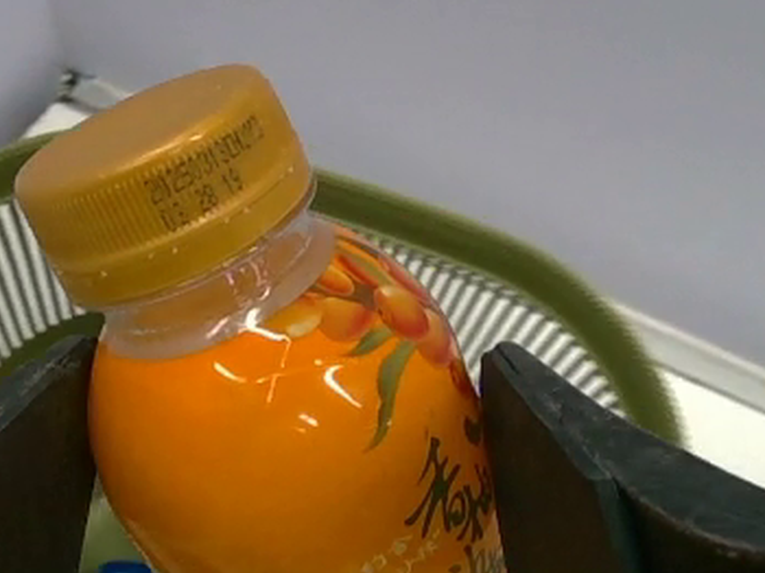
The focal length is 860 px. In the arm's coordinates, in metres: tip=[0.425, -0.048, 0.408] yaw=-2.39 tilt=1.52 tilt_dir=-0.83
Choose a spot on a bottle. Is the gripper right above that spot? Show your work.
Bottle: at (285, 412)
Spot straight below the gripper: (298, 359)
Gap right in the image ≈ -0.006 m
Gap up in the image ≈ -0.024 m
Image right, in the arm's axes = (cos(yaw), sin(yaw)) = (cos(-2.39), sin(-2.39)) = (-0.731, -0.683)
Image up, in the arm's axes = (-sin(yaw), cos(yaw)) = (0.683, -0.731)
Move = gap right × image right + gap up × image up = -0.006 × (-0.731, -0.683) + (-0.024) × (0.683, -0.731) = (-0.012, 0.022) m
Target = tip + move = (0.425, -0.048) + (-0.012, 0.022) = (0.413, -0.026) m
Distance to move = √((-0.012)² + 0.022²) = 0.025 m
Lined up (within 0.02 m)? 0.025 ≥ 0.02, so no
